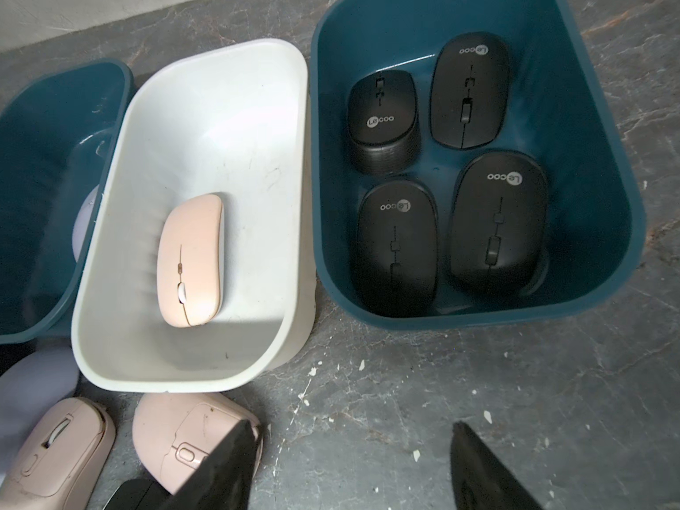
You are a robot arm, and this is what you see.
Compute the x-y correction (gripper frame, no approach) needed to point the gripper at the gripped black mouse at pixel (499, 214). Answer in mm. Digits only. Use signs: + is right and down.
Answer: (90, -31)
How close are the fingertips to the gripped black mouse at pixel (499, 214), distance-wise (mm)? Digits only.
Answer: 153
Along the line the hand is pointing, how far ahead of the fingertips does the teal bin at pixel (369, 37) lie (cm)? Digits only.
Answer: 23.9
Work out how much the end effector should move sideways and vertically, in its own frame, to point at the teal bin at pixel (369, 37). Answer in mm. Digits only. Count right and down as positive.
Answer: (9, -136)
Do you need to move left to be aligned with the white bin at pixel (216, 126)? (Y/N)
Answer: Y
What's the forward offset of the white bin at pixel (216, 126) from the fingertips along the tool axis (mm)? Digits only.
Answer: 247
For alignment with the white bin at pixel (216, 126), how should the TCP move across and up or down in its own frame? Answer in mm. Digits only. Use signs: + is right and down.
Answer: (-135, -72)
